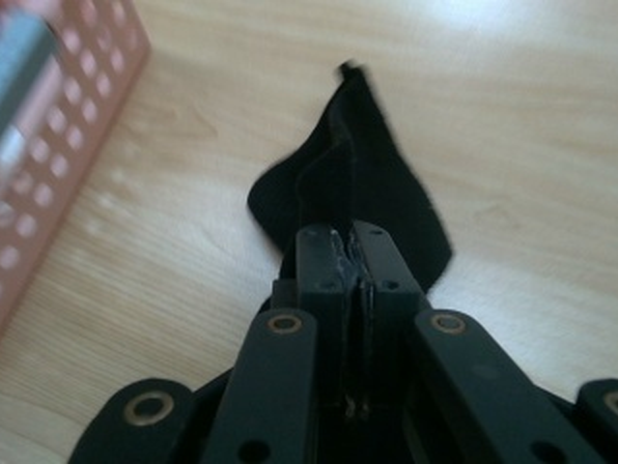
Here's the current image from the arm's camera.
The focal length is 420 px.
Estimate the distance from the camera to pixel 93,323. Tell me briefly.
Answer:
Roughly 7.5 in from the viewpoint.
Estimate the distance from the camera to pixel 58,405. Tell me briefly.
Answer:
Roughly 7.1 in from the viewpoint.
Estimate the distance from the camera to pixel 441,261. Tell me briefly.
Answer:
Roughly 7.7 in from the viewpoint.
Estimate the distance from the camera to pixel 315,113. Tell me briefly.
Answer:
Roughly 8.7 in from the viewpoint.
